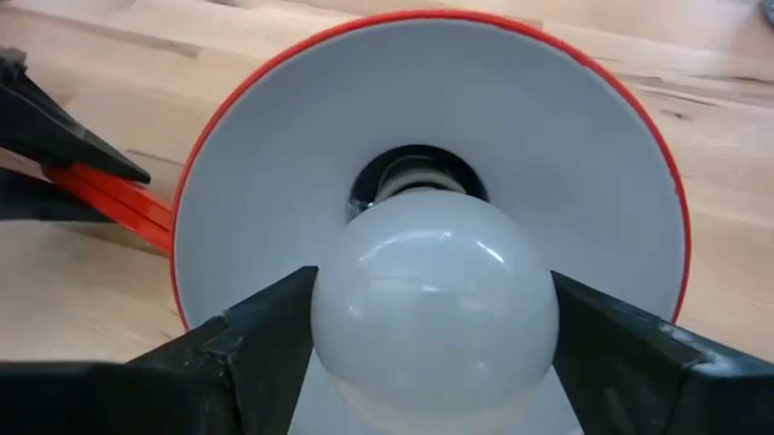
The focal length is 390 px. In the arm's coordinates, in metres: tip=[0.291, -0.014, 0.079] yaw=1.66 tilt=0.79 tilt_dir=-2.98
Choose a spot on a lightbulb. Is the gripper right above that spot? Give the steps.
Lightbulb: pixel (435, 307)
Where the gripper would land: (432, 287)
Offset right in the image ≈ 0.000 m
Offset up in the image ≈ -0.012 m
Image right, in the arm's axes = (cos(yaw), sin(yaw)) = (cos(1.66), sin(1.66)) = (-0.089, 0.996)
Image up, in the arm's axes = (-sin(yaw), cos(yaw)) = (-0.996, -0.089)
Move = offset right × image right + offset up × image up = 0.000 × (-0.089, 0.996) + (-0.012) × (-0.996, -0.089) = (0.012, 0.001) m
Target = tip + move = (0.291, -0.014) + (0.012, 0.001) = (0.303, -0.013) m
Distance to move = √(0.012² + 0.001²) = 0.012 m
Lined up (within 0.02 m)? 0.012 < 0.02, so yes
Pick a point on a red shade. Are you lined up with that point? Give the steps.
Red shade: pixel (605, 158)
Where the gripper would land: (432, 287)
Offset right in the image ≈ 0.045 m
Offset up in the image ≈ 0.027 m
Image right, in the arm's axes = (cos(yaw), sin(yaw)) = (cos(1.66), sin(1.66)) = (-0.089, 0.996)
Image up, in the arm's axes = (-sin(yaw), cos(yaw)) = (-0.996, -0.089)
Move = offset right × image right + offset up × image up = 0.045 × (-0.089, 0.996) + 0.027 × (-0.996, -0.089) = (-0.031, 0.042) m
Target = tip + move = (0.291, -0.014) + (-0.031, 0.042) = (0.260, 0.028) m
Distance to move = √((-0.031)² + 0.042²) = 0.052 m
Lined up (within 0.02 m)? 0.052 ≥ 0.02, so no
